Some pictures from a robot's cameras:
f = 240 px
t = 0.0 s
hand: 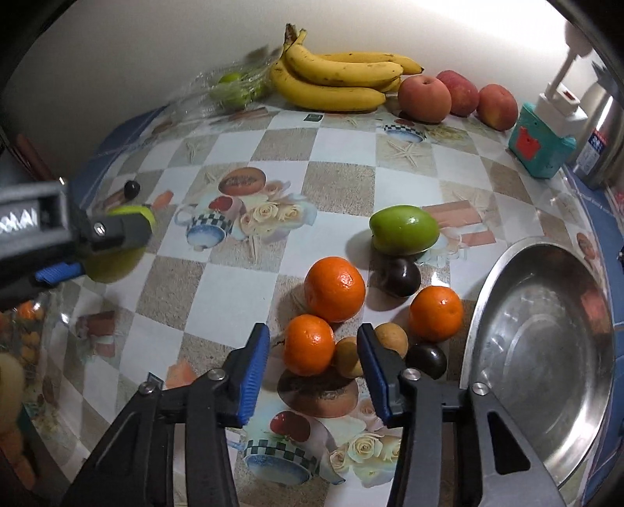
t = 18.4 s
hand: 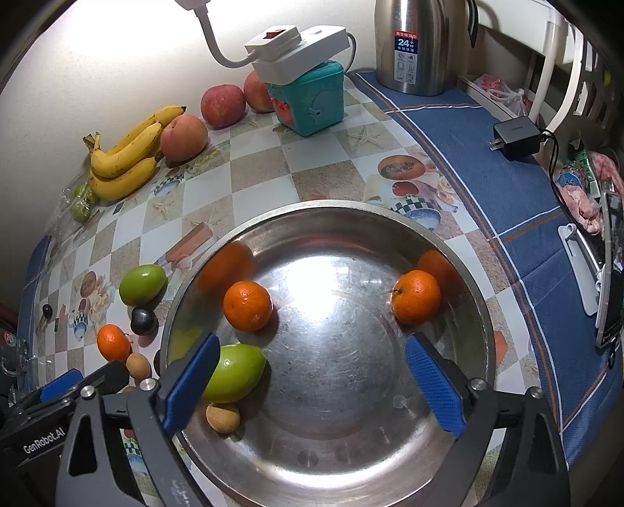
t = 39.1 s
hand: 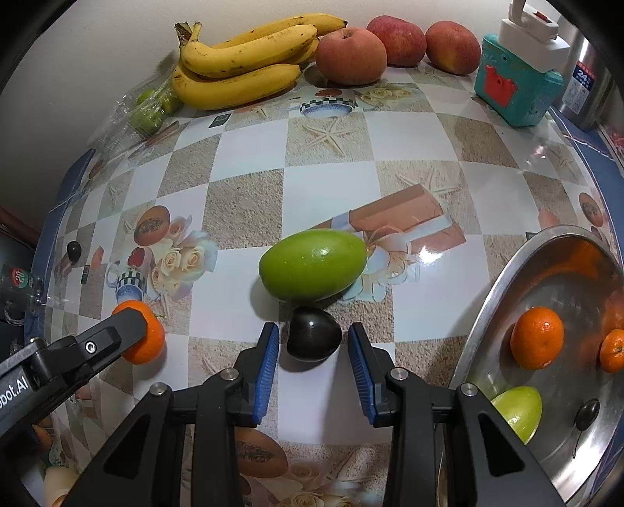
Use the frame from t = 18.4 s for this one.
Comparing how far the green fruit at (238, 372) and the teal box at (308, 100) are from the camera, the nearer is the green fruit.
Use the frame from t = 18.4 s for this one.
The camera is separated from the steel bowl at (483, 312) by 0.125 m.
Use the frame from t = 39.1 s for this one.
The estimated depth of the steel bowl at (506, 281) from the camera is 0.089 m.
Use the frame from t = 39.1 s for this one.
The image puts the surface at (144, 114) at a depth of 0.210 m.
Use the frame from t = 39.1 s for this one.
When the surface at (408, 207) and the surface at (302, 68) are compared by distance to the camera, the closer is the surface at (408, 207).
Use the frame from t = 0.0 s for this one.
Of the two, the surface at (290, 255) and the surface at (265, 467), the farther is the surface at (290, 255).
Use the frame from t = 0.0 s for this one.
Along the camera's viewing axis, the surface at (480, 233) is 0.175 m out.
